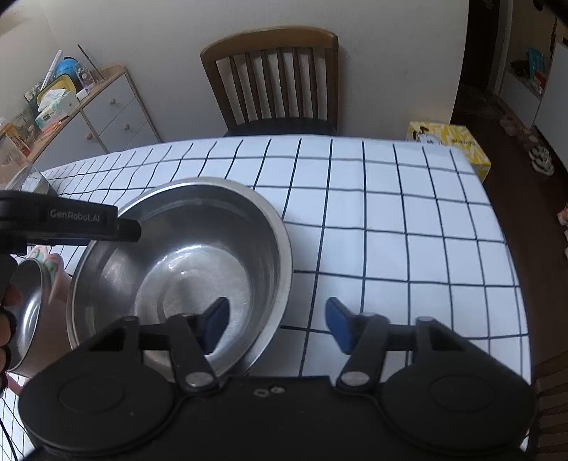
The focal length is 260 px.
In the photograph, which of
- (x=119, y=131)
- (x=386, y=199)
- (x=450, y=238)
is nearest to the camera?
(x=450, y=238)

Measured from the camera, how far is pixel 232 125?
94.9 centimetres

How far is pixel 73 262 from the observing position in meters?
0.269

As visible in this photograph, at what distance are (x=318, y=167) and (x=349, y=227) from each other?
0.086 metres

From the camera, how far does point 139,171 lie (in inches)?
13.39

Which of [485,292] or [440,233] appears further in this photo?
[440,233]

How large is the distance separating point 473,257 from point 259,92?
915 millimetres

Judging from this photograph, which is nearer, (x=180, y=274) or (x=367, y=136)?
(x=180, y=274)

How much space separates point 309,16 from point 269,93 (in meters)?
0.337

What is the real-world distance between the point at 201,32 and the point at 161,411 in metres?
1.022

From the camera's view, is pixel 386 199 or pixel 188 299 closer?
pixel 188 299

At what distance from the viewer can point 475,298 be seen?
0.577 ft

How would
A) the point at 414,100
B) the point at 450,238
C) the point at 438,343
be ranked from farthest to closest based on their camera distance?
1. the point at 414,100
2. the point at 450,238
3. the point at 438,343

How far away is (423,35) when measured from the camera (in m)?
0.560

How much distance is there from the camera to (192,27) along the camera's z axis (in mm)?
658

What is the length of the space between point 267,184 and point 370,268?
141mm

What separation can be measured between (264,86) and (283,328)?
919mm

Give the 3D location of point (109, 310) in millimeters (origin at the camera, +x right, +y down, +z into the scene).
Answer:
(-150, 61, 193)

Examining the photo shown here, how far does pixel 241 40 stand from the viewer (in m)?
0.675

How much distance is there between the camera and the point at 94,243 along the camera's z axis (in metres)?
0.201

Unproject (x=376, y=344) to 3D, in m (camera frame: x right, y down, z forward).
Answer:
(0.030, 0.031, 0.072)

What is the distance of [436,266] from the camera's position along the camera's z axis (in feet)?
0.655

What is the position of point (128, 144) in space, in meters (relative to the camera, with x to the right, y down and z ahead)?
(-0.625, -0.405, 0.918)
